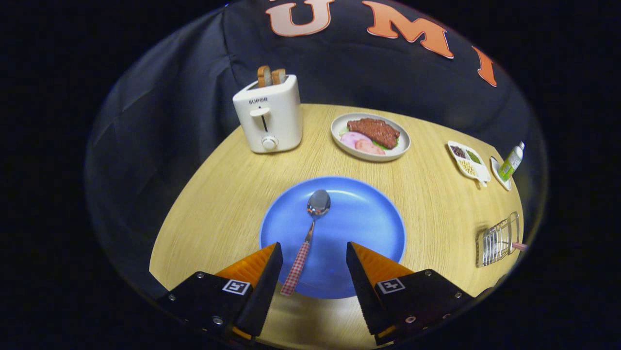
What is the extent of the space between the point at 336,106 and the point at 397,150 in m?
0.334

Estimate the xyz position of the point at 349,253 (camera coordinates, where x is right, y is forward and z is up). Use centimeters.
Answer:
(3.4, 13.4, -7.8)

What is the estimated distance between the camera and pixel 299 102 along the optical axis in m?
0.352

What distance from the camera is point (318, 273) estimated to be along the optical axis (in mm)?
185

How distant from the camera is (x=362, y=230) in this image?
22.5cm

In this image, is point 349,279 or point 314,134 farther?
point 314,134

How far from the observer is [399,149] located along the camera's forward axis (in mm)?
344

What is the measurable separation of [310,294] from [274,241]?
10.3 cm

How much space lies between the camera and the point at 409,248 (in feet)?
0.664

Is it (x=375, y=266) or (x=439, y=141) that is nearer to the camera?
(x=375, y=266)

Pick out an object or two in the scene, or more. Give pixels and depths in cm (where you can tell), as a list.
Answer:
- wire cutlery holder (497, 239)
- blue plate (369, 218): 23.5 cm
- spoon (310, 229): 22.2 cm
- white toaster (269, 116): 27.6 cm
- small bottle (512, 163)
- pinkish handle (519, 246)

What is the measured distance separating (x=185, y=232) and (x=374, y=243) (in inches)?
14.08

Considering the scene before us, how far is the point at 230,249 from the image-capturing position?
217 millimetres

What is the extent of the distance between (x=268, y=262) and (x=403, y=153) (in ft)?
1.141

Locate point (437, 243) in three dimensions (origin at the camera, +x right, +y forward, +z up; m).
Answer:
(0.217, 0.195, -0.125)

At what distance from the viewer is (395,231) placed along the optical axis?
0.672 feet

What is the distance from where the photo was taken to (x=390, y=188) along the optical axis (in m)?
0.283

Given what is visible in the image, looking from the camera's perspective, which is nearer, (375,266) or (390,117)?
(375,266)
